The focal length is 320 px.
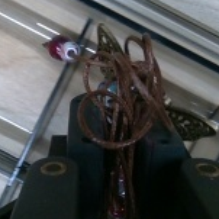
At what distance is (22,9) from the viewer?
122 mm

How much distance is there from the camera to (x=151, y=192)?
8.0 centimetres

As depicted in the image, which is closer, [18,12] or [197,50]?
[197,50]

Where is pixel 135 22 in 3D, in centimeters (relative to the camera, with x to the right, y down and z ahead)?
(0.7, -2.3, 8.4)

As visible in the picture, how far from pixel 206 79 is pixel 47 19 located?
6.7 cm

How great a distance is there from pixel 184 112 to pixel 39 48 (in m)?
0.063

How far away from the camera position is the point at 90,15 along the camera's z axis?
0.123 metres

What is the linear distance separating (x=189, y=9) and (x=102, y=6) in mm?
56

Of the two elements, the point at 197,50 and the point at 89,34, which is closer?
the point at 197,50

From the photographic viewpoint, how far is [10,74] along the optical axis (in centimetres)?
12.6

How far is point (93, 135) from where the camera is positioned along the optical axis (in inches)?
3.23

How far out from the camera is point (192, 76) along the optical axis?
127 millimetres

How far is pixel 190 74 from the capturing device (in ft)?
0.418

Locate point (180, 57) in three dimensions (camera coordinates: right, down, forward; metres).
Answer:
(0.028, -0.021, 0.126)

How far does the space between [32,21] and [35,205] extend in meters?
0.084

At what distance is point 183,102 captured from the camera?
0.129 m

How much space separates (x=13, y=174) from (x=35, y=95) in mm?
36

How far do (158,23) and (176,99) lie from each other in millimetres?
52

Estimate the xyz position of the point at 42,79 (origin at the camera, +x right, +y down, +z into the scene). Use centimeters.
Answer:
(-2.7, -1.2, 12.6)

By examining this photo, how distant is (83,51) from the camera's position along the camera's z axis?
12.1 centimetres

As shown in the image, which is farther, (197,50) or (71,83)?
(71,83)
